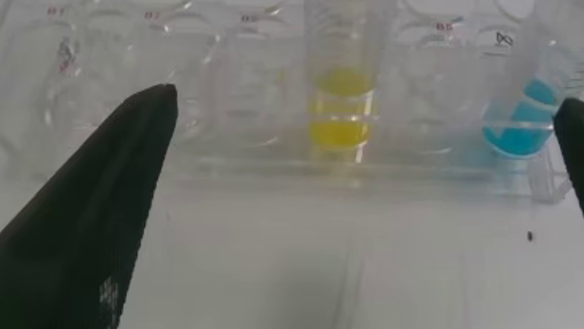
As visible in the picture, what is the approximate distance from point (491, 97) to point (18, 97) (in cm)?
22.7

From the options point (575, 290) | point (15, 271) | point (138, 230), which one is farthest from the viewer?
point (575, 290)

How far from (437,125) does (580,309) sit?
0.319 feet

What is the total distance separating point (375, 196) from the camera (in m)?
0.236

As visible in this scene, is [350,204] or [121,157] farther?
[350,204]

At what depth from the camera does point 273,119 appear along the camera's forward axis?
0.238 m

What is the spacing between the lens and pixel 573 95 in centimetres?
17.1

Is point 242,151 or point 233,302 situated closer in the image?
point 233,302

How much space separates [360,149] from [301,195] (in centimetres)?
3.5

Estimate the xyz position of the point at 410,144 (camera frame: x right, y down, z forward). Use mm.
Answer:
(57, -10, 242)

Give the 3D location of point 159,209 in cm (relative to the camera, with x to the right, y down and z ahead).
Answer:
(-5.9, 2.0, 23.7)

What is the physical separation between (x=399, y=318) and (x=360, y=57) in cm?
11.0

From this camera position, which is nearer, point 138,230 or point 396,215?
point 138,230

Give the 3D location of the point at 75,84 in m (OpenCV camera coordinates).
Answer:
(-0.106, -0.039, 0.255)

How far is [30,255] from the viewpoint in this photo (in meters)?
0.078

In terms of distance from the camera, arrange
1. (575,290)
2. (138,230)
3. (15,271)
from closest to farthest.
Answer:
(15,271), (138,230), (575,290)

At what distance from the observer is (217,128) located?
0.243 m

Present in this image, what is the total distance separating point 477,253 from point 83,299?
0.600 ft

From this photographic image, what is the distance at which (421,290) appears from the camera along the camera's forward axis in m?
0.217

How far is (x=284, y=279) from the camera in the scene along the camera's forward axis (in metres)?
0.221

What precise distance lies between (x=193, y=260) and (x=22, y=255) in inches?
5.92

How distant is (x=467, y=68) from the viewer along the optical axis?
8.43 inches

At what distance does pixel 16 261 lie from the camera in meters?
0.078
